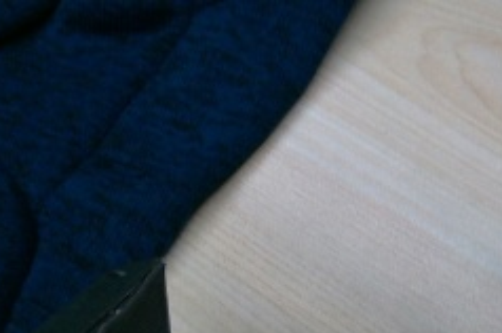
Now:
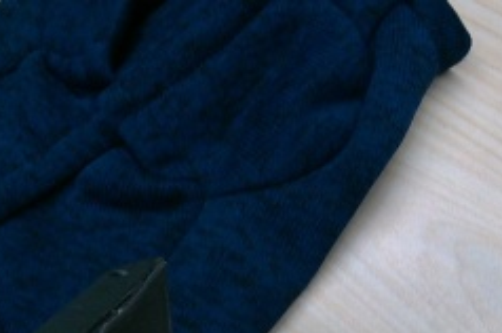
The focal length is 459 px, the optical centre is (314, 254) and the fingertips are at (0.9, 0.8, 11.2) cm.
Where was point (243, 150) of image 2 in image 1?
out of view
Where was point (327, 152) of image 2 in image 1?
out of view
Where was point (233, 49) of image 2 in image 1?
out of view
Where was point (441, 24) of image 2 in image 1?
out of view
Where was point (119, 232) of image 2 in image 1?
[104, 54]
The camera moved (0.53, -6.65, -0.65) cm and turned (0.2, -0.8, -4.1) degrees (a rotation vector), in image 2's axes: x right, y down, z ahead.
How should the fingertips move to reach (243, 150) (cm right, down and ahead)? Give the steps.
Match in image 1: out of view, so can't triangulate
Depth by eye: about 16.6 cm
Right of the camera = (x - centre x) * depth / focal length = (243 - 314) * 16.6 / 459 = -2.6 cm
Down from the camera = (y - centre y) * depth / focal length = (150 - 254) * 16.6 / 459 = -3.8 cm
Offset = (right, down, depth) - fingertips = (-2.6, -3.8, 16.6) - (0.9, 0.8, 11.2) = (-3.5, -4.6, 5.4) cm
Between the fingers? no
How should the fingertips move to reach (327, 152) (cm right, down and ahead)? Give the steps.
Match in image 1: out of view, so can't triangulate
Depth by eye: about 16.2 cm
Right of the camera = (x - centre x) * depth / focal length = (327 - 314) * 16.2 / 459 = 0.5 cm
Down from the camera = (y - centre y) * depth / focal length = (152 - 254) * 16.2 / 459 = -3.6 cm
Offset = (right, down, depth) - fingertips = (0.5, -3.6, 16.2) - (0.9, 0.8, 11.2) = (-0.4, -4.4, 5.0) cm
Between the fingers? no
